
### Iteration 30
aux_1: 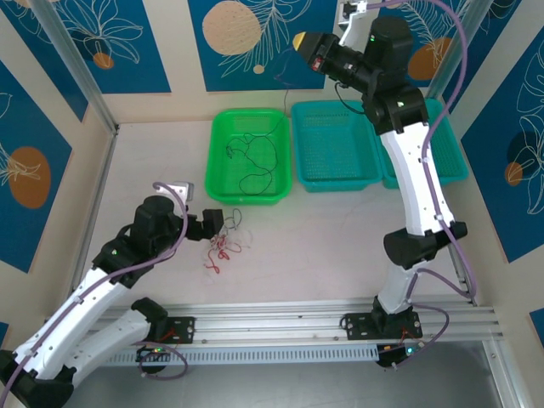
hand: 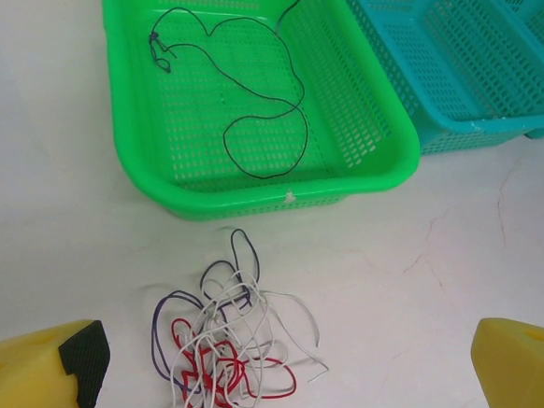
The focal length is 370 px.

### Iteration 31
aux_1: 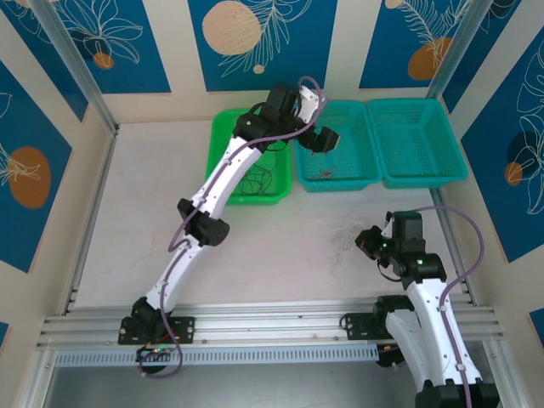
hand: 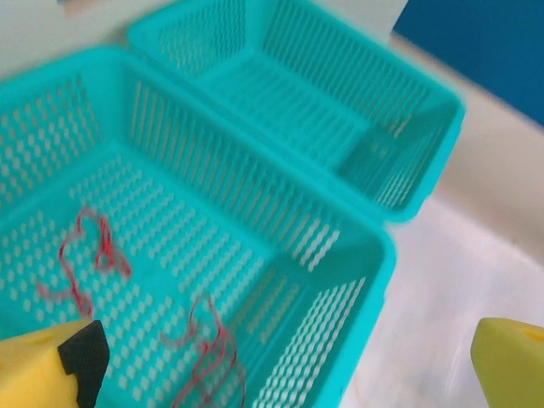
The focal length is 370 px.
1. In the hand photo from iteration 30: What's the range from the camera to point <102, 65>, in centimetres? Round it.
Point <102, 65> appears at a camera distance of 41 cm.
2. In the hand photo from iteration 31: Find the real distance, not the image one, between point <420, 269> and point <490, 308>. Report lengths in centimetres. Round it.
Going straight from point <420, 269> to point <490, 308> covers 10 cm.
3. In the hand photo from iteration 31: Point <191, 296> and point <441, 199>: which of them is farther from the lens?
From the camera's viewpoint, the farther of point <191, 296> and point <441, 199> is point <441, 199>.
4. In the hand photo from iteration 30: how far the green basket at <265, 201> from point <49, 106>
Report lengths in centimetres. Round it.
The direct distance between the green basket at <265, 201> and point <49, 106> works out to 26 cm.
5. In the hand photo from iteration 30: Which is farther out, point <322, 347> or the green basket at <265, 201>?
In terms of distance to the camera, between point <322, 347> and the green basket at <265, 201> the larger belongs to point <322, 347>.
